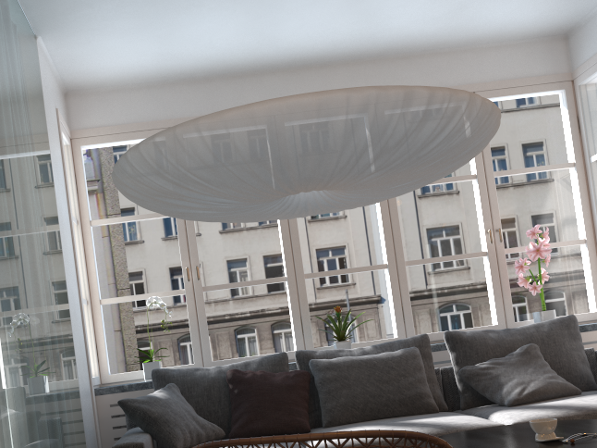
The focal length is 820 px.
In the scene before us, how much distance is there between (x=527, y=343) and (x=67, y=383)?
269 centimetres

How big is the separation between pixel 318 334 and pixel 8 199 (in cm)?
5643

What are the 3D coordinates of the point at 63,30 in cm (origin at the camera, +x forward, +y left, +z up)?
(457, 129, 106)

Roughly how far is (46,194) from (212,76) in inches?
72.9

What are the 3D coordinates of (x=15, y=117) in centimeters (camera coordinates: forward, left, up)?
(359, 125, 47)

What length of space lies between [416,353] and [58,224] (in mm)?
2166

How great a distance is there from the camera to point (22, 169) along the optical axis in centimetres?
358

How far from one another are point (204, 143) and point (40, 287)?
1.41 meters

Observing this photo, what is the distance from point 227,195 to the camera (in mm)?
2892

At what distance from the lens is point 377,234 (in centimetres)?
5895

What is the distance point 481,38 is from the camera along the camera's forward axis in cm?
579

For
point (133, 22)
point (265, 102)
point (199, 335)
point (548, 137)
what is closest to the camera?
point (265, 102)

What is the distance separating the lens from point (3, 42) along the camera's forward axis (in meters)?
3.57

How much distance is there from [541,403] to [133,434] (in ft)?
7.12

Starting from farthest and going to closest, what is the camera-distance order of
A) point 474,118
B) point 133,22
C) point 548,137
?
1. point 548,137
2. point 133,22
3. point 474,118

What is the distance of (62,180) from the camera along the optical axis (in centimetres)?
482

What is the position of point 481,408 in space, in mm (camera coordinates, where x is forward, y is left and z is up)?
(4590, -1029, -1033)

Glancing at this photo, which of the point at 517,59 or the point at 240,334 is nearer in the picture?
the point at 517,59

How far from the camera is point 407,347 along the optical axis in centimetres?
491

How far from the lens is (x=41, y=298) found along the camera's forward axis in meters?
3.56

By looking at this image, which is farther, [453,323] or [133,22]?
[453,323]

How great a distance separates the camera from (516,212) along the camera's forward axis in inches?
2132

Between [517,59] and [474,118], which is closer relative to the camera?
[474,118]
